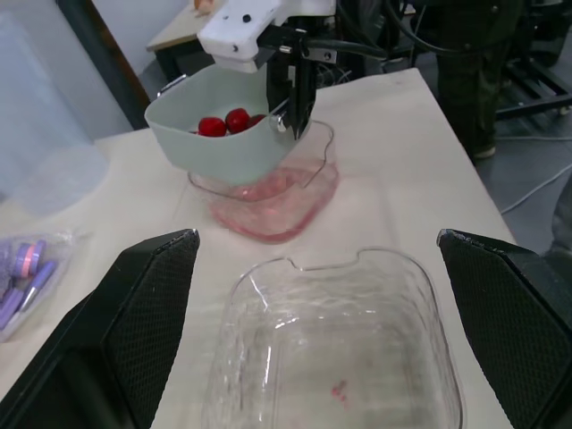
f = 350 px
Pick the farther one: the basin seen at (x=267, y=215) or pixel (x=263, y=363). It's the basin seen at (x=267, y=215).
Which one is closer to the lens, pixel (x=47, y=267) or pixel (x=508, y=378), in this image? Pixel (x=508, y=378).
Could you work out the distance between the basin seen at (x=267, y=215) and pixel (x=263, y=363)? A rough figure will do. I get 140 mm.
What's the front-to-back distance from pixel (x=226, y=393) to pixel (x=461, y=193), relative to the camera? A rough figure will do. 126 mm behind.
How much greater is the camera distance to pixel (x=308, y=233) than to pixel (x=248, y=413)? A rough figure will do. The gap is 134 mm.
